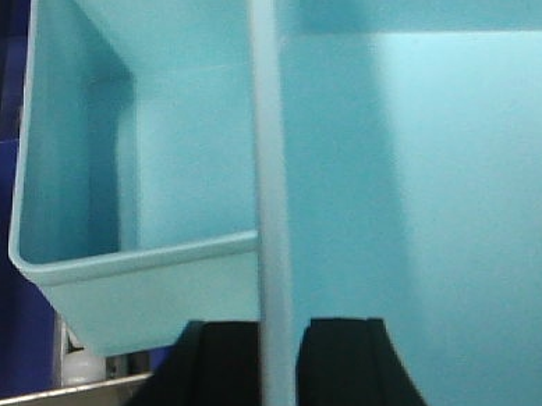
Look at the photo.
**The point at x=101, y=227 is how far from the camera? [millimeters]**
434mm.

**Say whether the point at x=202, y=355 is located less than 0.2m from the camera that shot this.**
Yes.

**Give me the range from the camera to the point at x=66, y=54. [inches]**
16.6in.

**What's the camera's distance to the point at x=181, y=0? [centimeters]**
44.8cm.

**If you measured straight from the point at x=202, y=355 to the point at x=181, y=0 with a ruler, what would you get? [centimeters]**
38.3cm.

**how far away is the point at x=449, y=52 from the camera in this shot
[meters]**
0.233m.

